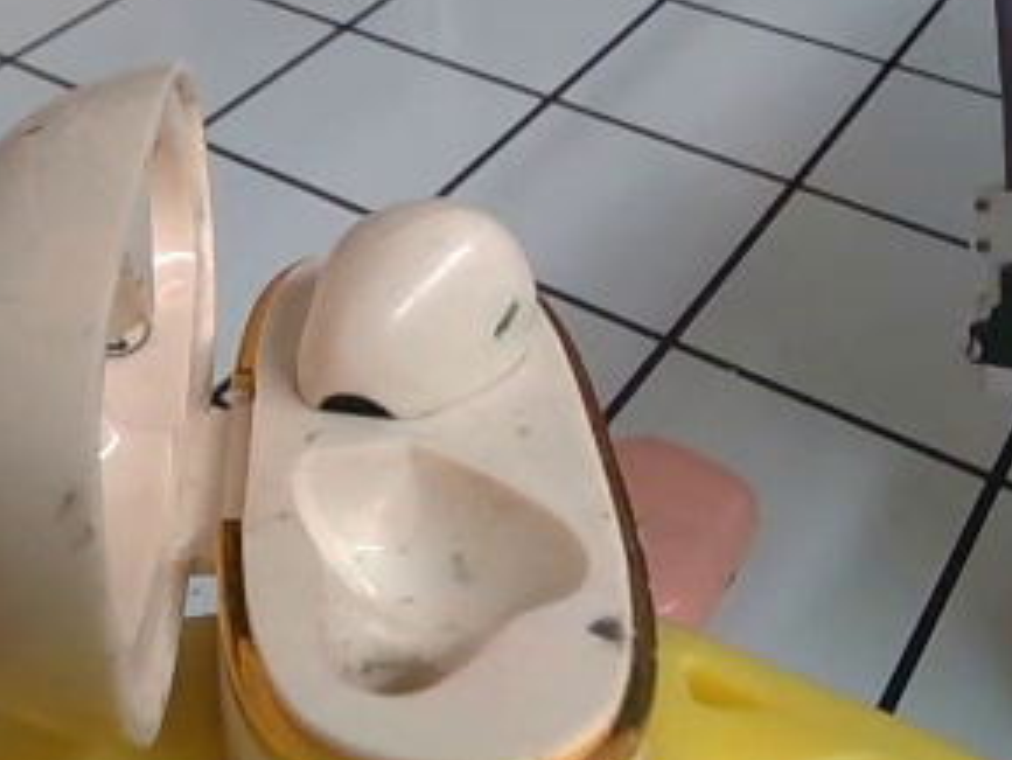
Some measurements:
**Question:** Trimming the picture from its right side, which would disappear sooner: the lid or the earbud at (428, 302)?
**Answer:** The earbud

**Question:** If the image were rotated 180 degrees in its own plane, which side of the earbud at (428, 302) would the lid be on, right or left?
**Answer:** Right

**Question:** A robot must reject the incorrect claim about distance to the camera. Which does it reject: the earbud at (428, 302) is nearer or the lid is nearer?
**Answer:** The earbud is nearer

